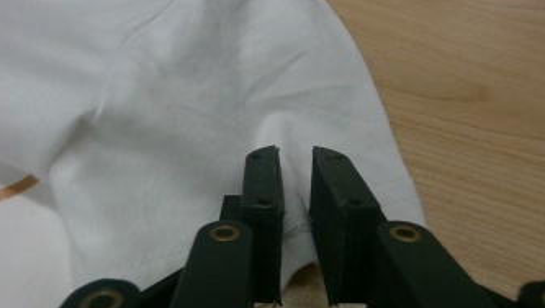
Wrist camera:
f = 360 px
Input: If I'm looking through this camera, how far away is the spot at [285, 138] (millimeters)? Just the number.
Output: 104
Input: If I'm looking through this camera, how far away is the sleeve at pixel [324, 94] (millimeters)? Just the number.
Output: 115
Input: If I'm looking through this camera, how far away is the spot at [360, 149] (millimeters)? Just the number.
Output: 103
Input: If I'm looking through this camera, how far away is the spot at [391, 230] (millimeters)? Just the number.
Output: 70
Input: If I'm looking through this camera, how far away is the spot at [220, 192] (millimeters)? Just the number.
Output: 94
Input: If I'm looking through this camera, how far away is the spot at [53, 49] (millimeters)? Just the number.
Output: 123
